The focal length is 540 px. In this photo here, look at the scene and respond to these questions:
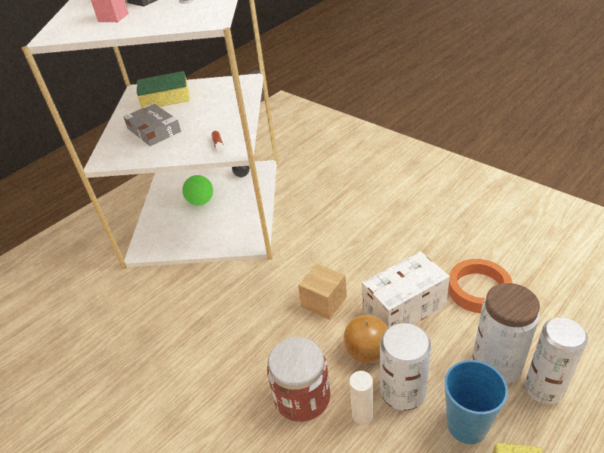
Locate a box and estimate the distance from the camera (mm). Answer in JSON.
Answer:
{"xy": [406, 291], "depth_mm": 827}

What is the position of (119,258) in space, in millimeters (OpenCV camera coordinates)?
(-345, 61, 1012)

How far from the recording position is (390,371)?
70.6cm

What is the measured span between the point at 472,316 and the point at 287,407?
341 millimetres

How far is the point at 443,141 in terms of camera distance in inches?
101.17

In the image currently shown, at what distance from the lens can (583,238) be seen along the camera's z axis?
0.98m

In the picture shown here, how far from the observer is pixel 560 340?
26.28 inches

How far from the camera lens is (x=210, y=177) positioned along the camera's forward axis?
3.978 ft

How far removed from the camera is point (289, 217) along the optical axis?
1098 mm

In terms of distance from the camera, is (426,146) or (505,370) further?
(426,146)

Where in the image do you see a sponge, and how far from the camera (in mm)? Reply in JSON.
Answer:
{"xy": [163, 90], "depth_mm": 1010}

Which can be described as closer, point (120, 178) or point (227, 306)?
point (227, 306)

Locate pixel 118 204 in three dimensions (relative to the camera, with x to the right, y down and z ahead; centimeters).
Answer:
(-40.6, -4.8, 118.6)

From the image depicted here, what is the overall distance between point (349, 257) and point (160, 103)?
1.529 ft

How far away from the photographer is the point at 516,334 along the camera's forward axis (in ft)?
2.27

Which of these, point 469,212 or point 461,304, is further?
point 469,212

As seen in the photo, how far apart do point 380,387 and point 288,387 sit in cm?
15.1

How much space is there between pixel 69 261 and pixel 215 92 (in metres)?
0.44

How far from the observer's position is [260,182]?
3.876 feet

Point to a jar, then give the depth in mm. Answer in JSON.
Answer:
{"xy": [506, 329], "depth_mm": 692}

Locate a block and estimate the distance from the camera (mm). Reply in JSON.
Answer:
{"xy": [322, 291], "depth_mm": 866}
